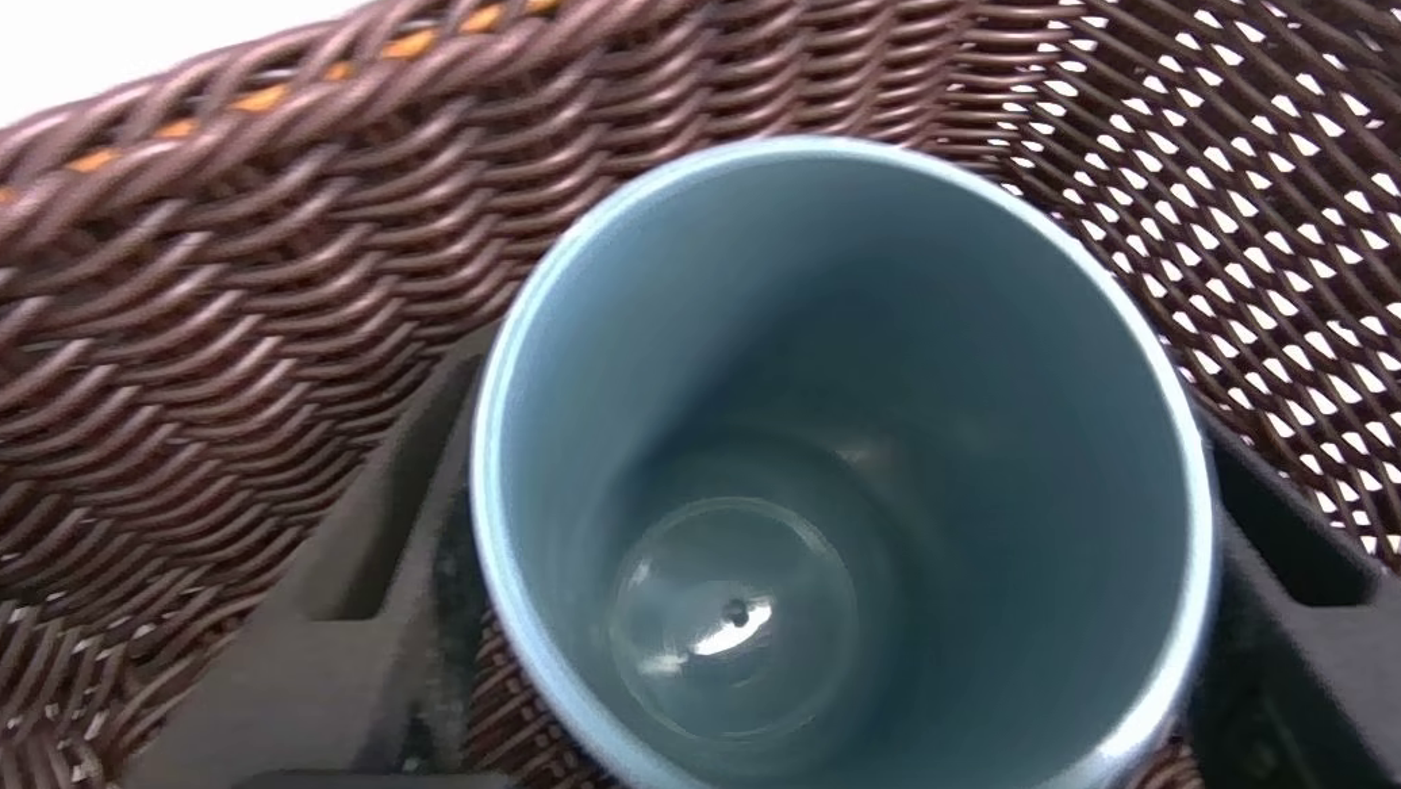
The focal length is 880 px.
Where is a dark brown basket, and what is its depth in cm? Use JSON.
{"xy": [184, 268], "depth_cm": 11.7}
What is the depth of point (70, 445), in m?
0.129
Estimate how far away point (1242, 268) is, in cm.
18.9
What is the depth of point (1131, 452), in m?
0.101
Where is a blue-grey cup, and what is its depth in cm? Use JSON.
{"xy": [840, 474], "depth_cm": 16.4}
